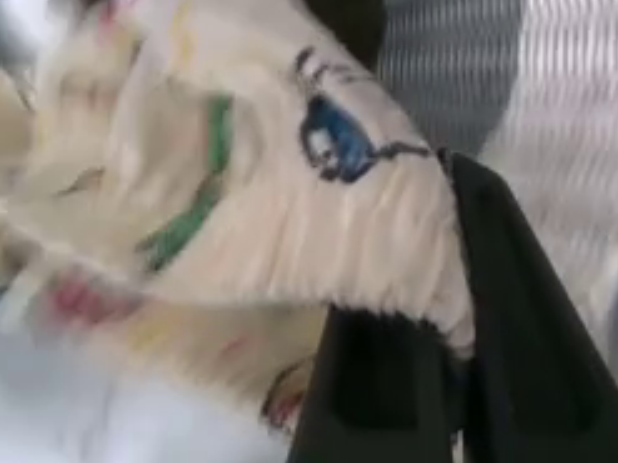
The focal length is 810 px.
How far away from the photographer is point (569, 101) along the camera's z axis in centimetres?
45.2

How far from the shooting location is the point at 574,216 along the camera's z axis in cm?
41.3

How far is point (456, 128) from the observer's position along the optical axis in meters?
0.527

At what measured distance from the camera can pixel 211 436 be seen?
78.9cm

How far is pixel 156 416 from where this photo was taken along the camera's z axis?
0.761 meters

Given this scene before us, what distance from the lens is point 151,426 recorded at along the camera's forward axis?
761 millimetres

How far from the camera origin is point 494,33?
20.20 inches

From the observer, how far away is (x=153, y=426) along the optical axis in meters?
0.762

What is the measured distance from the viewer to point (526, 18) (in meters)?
0.490
